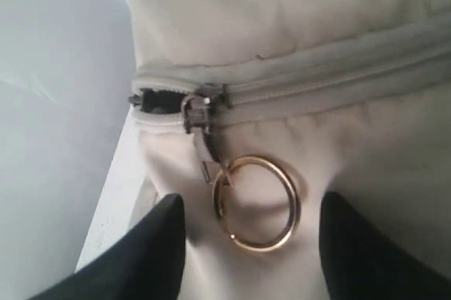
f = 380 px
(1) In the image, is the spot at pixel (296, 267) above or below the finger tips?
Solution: below
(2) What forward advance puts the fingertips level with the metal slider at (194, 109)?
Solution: 1.0 centimetres
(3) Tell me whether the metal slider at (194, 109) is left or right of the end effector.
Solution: left
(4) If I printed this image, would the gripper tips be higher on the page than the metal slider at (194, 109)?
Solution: no
